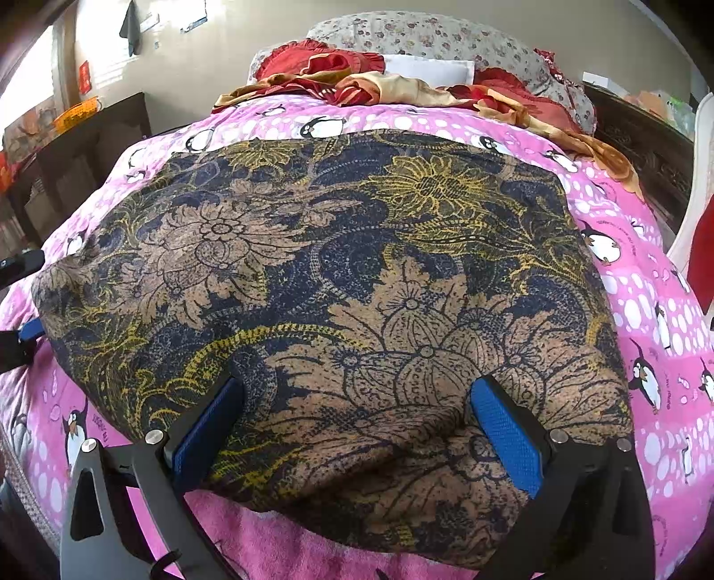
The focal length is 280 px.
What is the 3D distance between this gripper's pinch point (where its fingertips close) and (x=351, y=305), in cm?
3.4

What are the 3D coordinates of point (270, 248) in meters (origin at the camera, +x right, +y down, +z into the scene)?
(-0.051, -0.030, 0.155)

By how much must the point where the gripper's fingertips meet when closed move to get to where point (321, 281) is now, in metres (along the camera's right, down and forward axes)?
(-0.019, -0.046, 0.009)

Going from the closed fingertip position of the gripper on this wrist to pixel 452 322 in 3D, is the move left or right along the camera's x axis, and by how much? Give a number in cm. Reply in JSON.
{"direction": "right", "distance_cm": 4.3}

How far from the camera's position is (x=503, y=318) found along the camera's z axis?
0.12 m

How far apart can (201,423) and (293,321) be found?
0.218 feet

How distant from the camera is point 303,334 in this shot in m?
0.12

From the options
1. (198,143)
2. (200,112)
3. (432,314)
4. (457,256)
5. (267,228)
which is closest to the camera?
(432,314)

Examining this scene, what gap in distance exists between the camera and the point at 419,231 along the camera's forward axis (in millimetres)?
159

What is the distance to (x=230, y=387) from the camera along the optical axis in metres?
0.09

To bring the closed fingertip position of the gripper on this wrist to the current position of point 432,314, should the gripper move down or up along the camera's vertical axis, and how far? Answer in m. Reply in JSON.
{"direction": "up", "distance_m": 0.029}

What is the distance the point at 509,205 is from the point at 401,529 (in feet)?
0.66

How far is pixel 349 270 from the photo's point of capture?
5.57 inches

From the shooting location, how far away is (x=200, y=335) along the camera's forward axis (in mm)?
119

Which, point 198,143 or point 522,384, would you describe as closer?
point 522,384

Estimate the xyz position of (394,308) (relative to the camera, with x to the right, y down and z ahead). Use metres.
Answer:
(0.017, 0.004, 0.127)

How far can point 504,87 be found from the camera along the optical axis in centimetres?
59.6

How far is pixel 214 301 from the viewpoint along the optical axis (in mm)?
130

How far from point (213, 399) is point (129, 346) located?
78 mm

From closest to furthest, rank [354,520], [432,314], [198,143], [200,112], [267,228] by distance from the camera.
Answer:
1. [354,520]
2. [432,314]
3. [267,228]
4. [198,143]
5. [200,112]

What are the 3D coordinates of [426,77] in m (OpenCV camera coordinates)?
(0.200, -0.644, 0.585)

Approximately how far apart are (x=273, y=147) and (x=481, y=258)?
21.9 centimetres

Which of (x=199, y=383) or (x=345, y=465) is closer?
(x=345, y=465)

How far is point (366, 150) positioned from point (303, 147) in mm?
65

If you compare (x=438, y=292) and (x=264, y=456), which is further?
(x=438, y=292)

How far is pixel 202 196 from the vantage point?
0.21 m

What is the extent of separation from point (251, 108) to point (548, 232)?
0.42 meters
